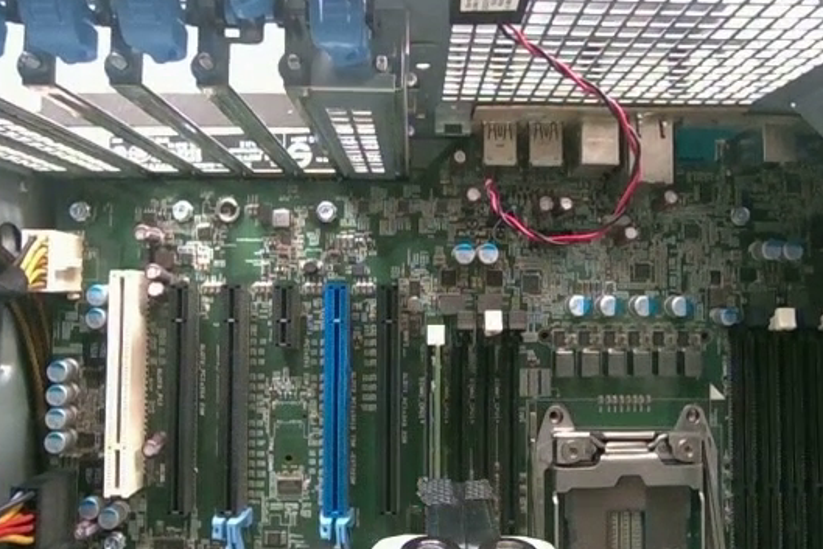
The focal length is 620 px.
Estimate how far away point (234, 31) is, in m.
0.142
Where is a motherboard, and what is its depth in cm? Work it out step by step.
Position in the image: (357, 355)
Endpoints: (57, 393), (764, 356)
Span in pixels = √((764 - 57)² + (393 - 356)²) = 708 px
True span ≈ 28.2 cm
Depth = focal length × true span / span in pixels = 620 × 28.2 / 708 = 24.7 cm
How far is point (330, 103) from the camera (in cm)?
15.2
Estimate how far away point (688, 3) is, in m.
0.142
